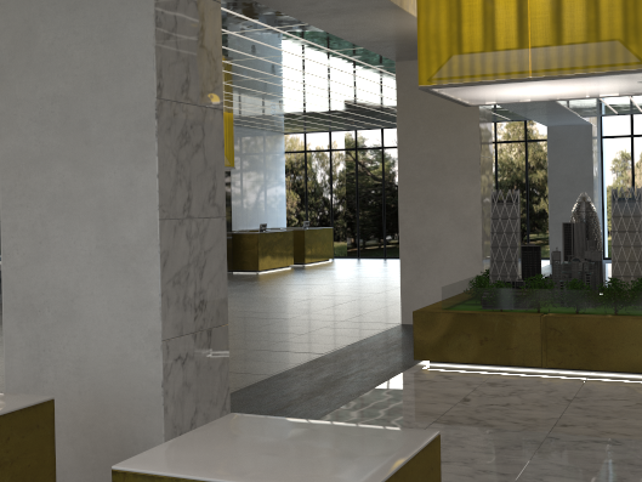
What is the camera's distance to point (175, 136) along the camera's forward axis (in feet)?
28.7

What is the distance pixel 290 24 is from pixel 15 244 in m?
11.9

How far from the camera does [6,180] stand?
8.92m

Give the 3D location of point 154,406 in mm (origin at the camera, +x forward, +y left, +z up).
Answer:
(8524, 1375, -1370)

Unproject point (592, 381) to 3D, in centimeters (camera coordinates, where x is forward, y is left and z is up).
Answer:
(1515, -354, -189)

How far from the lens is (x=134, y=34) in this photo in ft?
27.7

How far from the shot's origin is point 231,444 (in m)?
5.71

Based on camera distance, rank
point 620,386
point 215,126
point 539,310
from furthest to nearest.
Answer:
point 539,310
point 620,386
point 215,126

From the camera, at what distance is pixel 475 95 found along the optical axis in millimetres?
17217

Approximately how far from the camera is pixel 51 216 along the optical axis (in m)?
8.78

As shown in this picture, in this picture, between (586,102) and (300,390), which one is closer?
(300,390)

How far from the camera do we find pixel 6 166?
891cm

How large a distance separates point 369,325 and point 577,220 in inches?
179

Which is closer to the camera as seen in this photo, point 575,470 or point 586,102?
point 575,470

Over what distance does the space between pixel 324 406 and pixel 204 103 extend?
505cm

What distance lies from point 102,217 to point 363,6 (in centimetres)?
809

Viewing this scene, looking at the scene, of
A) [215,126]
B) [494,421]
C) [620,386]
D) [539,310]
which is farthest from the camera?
[539,310]

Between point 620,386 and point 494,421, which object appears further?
point 620,386

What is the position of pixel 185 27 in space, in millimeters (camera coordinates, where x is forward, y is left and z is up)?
(8930, 1166, 1857)

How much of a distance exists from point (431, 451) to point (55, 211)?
4225 millimetres

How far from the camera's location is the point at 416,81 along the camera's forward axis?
21.8m

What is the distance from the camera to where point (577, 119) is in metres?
39.8

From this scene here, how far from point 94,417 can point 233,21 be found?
11.9 metres
